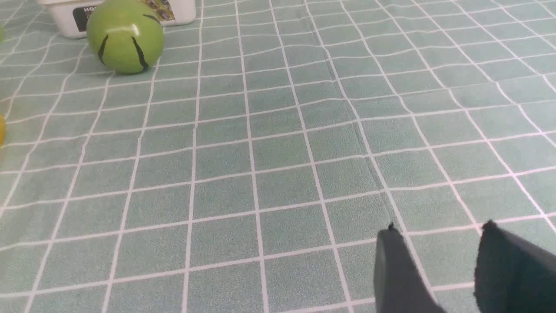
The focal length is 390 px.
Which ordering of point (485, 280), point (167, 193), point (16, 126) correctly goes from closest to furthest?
point (485, 280) < point (167, 193) < point (16, 126)

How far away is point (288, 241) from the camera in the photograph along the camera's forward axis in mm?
271

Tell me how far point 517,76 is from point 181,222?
0.345m

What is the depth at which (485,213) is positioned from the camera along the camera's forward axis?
27.5cm

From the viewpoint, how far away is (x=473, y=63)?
0.412m

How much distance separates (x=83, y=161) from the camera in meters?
0.345

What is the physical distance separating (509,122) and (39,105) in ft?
1.494

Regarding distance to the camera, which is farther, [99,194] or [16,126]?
[16,126]

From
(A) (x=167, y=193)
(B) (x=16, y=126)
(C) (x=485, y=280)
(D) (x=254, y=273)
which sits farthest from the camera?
(B) (x=16, y=126)

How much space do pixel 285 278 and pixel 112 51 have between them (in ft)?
0.991

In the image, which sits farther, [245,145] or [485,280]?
[245,145]

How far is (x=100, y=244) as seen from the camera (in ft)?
0.920

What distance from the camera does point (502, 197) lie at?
0.933 feet

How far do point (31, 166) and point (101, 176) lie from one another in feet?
0.229

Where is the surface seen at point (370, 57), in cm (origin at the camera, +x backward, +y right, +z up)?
(-43.8, 9.3, 11.8)

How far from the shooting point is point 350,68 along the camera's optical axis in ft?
1.388

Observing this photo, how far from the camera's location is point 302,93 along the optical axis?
39.8 cm

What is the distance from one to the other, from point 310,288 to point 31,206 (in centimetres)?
22.9

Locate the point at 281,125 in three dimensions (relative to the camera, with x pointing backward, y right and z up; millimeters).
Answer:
(-363, -5, 35)

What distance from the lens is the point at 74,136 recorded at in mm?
372

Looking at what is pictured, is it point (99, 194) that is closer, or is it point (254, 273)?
point (254, 273)

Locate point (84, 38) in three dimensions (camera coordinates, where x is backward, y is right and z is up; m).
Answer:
(-0.524, -0.267, 0.165)

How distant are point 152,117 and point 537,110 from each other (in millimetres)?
355
